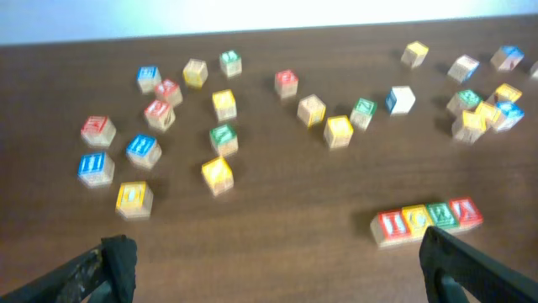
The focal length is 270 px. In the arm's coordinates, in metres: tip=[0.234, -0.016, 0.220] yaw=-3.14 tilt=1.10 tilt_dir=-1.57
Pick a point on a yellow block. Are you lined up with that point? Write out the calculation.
Yellow block: at (417, 218)
Going straight down, the gripper lands: below the picture
Offset right in the picture ≈ 0.176 m
Offset up in the picture ≈ 0.101 m
Picture right, in the arm's axes = (cos(yaw), sin(yaw)) = (cos(-3.14), sin(-3.14)) = (-1.000, -0.002)
Picture up, in the arm's axes = (-sin(yaw), cos(yaw)) = (0.002, -1.000)
Move = offset right × picture right + offset up × picture up = 0.176 × (-1.000, -0.002) + 0.101 × (0.002, -1.000) = (-0.176, -0.101) m
Goal = tip + move = (0.234, -0.016) + (-0.176, -0.101) = (0.058, -0.117) m
Length of the move = √((-0.176)² + (-0.101)²) = 0.203 m
Lined up (within 0.02 m)? 0.203 ≥ 0.02, so no
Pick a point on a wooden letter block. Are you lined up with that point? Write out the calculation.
Wooden letter block: at (96, 167)
Going straight down, the gripper lands: below the picture
Offset right in the picture ≈ -0.219 m
Offset up in the picture ≈ 0.161 m
Picture right, in the arm's axes = (cos(yaw), sin(yaw)) = (cos(-3.14), sin(-3.14)) = (-1.000, -0.002)
Picture up, in the arm's axes = (-sin(yaw), cos(yaw)) = (0.002, -1.000)
Move = offset right × picture right + offset up × picture up = -0.219 × (-1.000, -0.002) + 0.161 × (0.002, -1.000) = (0.219, -0.161) m
Goal = tip + move = (0.234, -0.016) + (0.219, -0.161) = (0.453, -0.177) m
Length of the move = √(0.219² + (-0.161)²) = 0.272 m
Lined up (within 0.02 m)? 0.272 ≥ 0.02, so no
